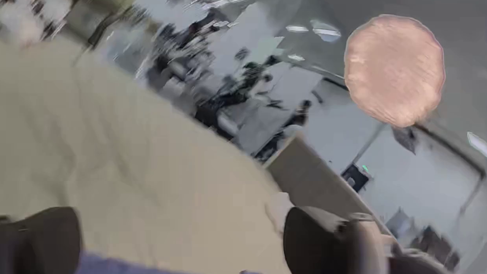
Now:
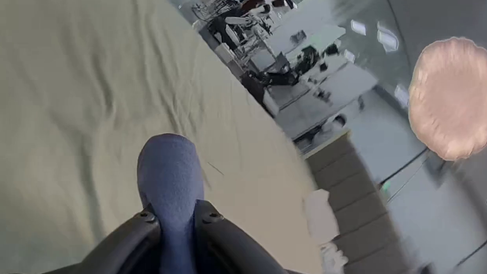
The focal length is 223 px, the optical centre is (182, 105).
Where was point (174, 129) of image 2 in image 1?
[123, 170]
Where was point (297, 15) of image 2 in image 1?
[235, 34]
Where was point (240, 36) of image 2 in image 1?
[186, 68]
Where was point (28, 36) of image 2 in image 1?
[3, 124]
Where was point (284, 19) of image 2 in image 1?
[224, 41]
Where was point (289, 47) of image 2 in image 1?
[234, 66]
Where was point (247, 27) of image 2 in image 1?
[190, 57]
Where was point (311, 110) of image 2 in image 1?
[268, 119]
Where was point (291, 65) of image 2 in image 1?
[239, 83]
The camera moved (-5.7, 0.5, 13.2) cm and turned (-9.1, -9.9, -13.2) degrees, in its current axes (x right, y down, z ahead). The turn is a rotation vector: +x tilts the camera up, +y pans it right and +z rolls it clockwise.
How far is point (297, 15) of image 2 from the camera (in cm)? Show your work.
In image 1: (235, 34)
Lens distortion: too large to triangulate
Depth by eye ≈ 542.5 cm
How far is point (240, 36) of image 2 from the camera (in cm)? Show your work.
In image 1: (186, 68)
Lens distortion: small
Corrected for the turn = (186, 68) rotated by (9.1, 9.9, 13.2) degrees = (239, 36)
Parallax in x = 239 - 240 = -1 px, too small to triangulate
Depth by eye ≈ 430.9 cm
